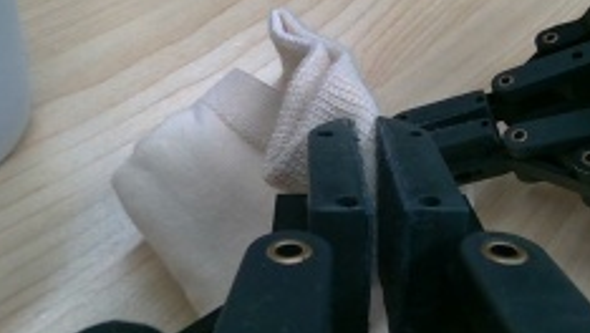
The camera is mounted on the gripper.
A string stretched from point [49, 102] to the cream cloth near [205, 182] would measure 8.1 cm.
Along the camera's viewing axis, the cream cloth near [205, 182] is 14.5 cm out.
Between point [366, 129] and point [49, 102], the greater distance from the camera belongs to point [49, 102].
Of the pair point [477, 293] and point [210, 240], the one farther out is point [210, 240].
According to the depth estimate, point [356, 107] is 11.4 cm from the camera.
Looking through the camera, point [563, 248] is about 20.7 cm away.
